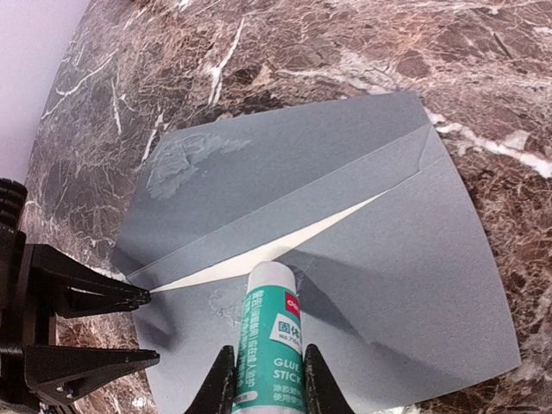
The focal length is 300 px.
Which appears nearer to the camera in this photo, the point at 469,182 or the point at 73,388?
the point at 469,182

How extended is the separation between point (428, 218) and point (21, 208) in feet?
0.50

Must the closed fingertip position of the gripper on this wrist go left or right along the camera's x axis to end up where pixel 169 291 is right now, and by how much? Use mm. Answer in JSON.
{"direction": "left", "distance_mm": 63}

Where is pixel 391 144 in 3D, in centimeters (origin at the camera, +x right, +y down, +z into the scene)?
(5.4, -2.8, 12.1)

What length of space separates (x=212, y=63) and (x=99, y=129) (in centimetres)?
15.5

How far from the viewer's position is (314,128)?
0.14 metres

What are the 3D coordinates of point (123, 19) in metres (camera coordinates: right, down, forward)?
(-0.186, -0.242, 0.296)

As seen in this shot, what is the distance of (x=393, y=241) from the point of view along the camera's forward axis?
0.378 ft

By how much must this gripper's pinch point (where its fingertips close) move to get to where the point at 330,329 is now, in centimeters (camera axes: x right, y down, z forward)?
(2.8, 0.2, 2.9)

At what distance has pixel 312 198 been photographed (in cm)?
13.7

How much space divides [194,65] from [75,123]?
0.22 meters

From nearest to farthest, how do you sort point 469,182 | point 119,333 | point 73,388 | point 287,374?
point 287,374, point 469,182, point 73,388, point 119,333

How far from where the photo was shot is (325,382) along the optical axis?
0.07m

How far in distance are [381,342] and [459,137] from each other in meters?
0.09

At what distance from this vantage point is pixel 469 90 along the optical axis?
10.4 cm

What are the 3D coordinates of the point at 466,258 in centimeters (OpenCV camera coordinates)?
(7.9, 2.0, 9.8)

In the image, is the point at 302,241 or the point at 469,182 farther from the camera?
the point at 302,241

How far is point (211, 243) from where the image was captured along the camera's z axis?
0.534 ft

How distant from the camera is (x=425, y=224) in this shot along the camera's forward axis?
109mm

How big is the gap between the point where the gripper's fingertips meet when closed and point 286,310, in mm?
18

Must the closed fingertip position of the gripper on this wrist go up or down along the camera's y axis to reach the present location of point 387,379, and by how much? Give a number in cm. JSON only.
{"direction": "down", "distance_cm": 2.2}

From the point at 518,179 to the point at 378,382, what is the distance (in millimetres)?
104

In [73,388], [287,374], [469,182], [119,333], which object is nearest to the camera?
[287,374]

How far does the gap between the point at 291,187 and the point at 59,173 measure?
32.8cm

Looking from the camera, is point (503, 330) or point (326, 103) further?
point (326, 103)

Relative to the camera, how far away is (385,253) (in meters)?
0.12

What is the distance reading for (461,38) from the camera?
0.11 m
